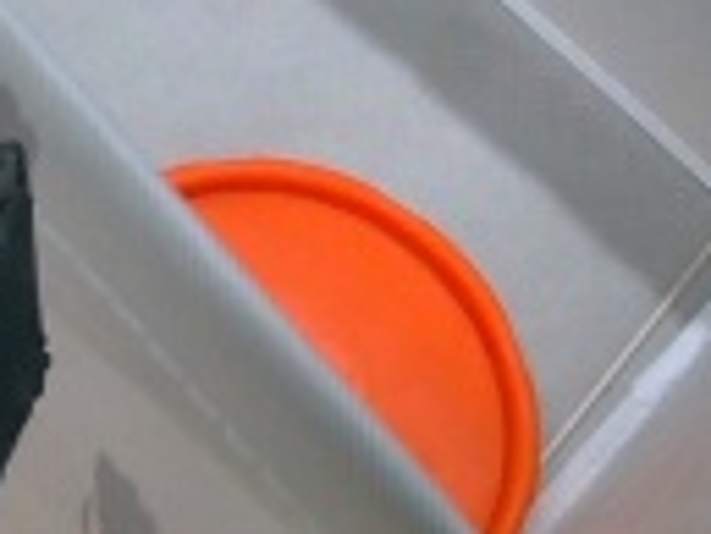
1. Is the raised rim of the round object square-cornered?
No, the rim is curved.
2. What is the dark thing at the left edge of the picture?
It looks like part of a black gripper finger.
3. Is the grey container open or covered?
Open at the top
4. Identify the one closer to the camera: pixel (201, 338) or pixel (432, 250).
pixel (201, 338)
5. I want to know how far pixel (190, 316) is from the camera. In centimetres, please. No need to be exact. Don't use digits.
sixteen centimetres
